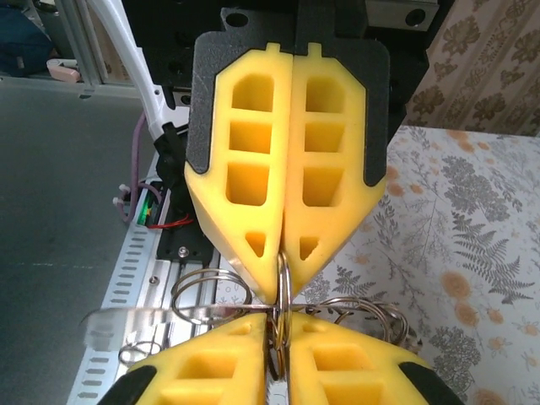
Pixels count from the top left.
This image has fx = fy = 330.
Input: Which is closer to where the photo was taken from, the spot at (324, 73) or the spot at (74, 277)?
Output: The spot at (324, 73)
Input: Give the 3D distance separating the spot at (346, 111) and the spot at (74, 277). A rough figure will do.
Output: Approx. 17 inches
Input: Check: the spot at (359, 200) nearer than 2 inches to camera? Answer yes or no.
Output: No
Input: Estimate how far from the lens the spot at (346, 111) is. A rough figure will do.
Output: Approx. 3 inches
